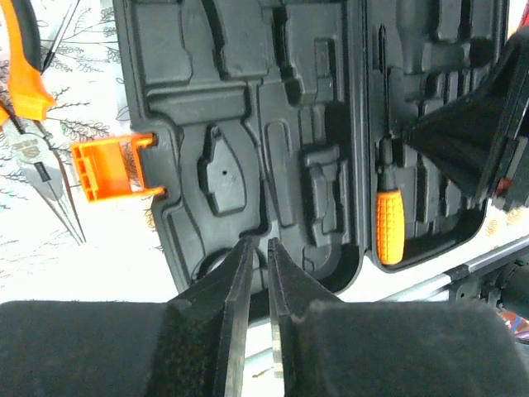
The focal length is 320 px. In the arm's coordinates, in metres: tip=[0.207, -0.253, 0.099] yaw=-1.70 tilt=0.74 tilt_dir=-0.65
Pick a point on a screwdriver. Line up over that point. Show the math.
Screwdriver: at (390, 206)
Where the gripper would land: (216, 208)
Offset right in the picture: about 0.140 m
Offset up in the picture: about -0.010 m
Picture right, in the arm's axes = (cos(yaw), sin(yaw)) = (cos(-1.70), sin(-1.70)) = (-0.129, -0.992)
Picture up, in the arm's axes = (-sin(yaw), cos(yaw)) = (0.992, -0.129)
Move = offset right * picture right + offset up * picture up = 0.140 * (-0.129, -0.992) + (-0.010) * (0.992, -0.129) = (-0.028, -0.138) m
Target = tip + move = (0.207, -0.253) + (-0.028, -0.138) = (0.179, -0.391) m
Length of the move = sqrt((-0.028)^2 + (-0.138)^2) = 0.141 m
Lined up before moving (within 0.02 m)? 0.141 >= 0.02, so no
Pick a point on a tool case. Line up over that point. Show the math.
Tool case: at (258, 95)
Where the gripper would land: (216, 208)
Offset right in the picture: about 0.029 m
Offset up in the picture: about 0.071 m
Picture right, in the arm's axes = (cos(yaw), sin(yaw)) = (cos(-1.70), sin(-1.70)) = (-0.129, -0.992)
Picture up, in the arm's axes = (-sin(yaw), cos(yaw)) = (0.992, -0.129)
Move = offset right * picture right + offset up * picture up = 0.029 * (-0.129, -0.992) + 0.071 * (0.992, -0.129) = (0.067, -0.038) m
Target = tip + move = (0.207, -0.253) + (0.067, -0.038) = (0.274, -0.291) m
Length of the move = sqrt(0.067^2 + (-0.038)^2) = 0.077 m
Lined up before moving (within 0.02 m)? 0.077 >= 0.02, so no
